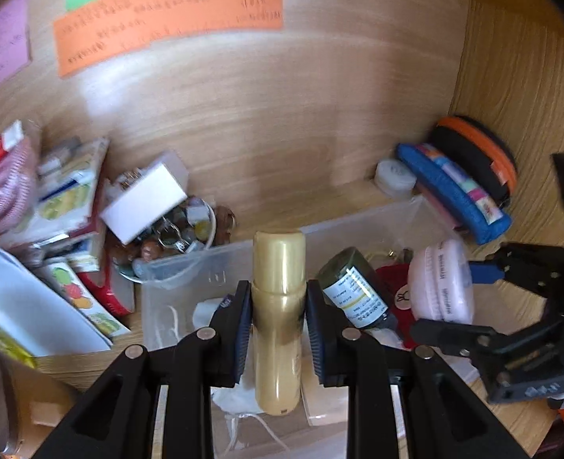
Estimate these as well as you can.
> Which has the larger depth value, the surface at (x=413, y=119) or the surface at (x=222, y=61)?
The surface at (x=413, y=119)
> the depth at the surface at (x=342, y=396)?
0.115 m
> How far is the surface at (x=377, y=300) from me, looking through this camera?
0.153 m
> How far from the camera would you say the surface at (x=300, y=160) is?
0.286 m
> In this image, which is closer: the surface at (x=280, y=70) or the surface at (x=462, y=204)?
The surface at (x=280, y=70)
